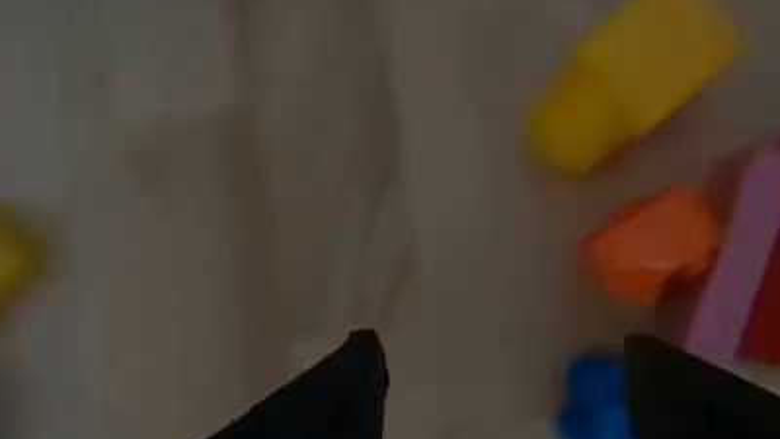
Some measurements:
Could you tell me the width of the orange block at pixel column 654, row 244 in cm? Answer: 3.9
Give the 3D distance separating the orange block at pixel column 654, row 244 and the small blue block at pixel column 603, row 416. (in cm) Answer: 5.1
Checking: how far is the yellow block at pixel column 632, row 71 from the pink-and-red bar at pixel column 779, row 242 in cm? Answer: 6.6
